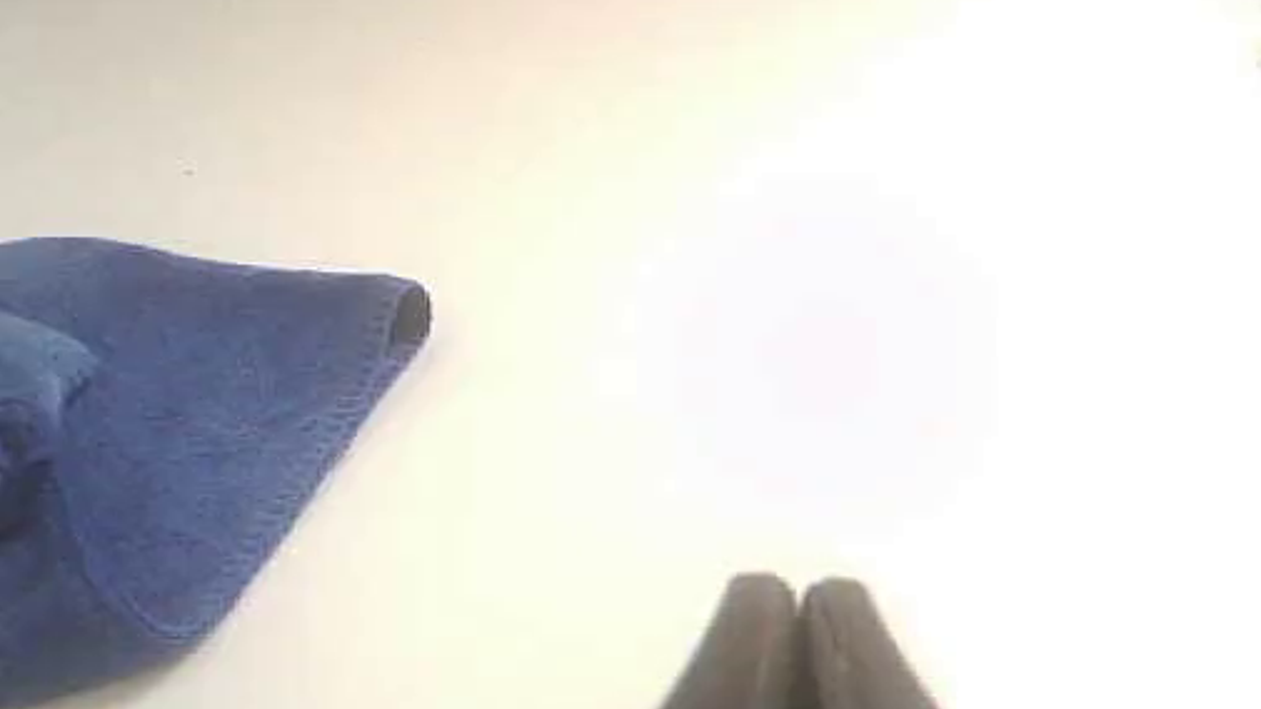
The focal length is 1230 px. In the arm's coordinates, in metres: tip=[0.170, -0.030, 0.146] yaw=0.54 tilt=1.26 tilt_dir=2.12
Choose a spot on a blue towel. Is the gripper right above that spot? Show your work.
Blue towel: at (173, 448)
Spot straight below the gripper: below the picture
Gap right in the picture ~ -0.176 m
Gap up in the picture ~ 0.185 m
Picture right, in the arm's axes = (cos(yaw), sin(yaw)) = (cos(0.54), sin(0.54)) = (0.858, 0.514)
Picture up, in the arm's axes = (-sin(yaw), cos(yaw)) = (-0.514, 0.858)
Move = gap right * picture right + gap up * picture up = -0.176 * (0.858, 0.514) + 0.185 * (-0.514, 0.858) = (-0.246, 0.068) m
Goal = tip + move = (0.170, -0.030) + (-0.246, 0.068) = (-0.076, 0.038) m
Length of the move = sqrt((-0.246)**2 + 0.068**2) = 0.255 m
Lined up (within 0.02 m)? 0.255 >= 0.02, so no
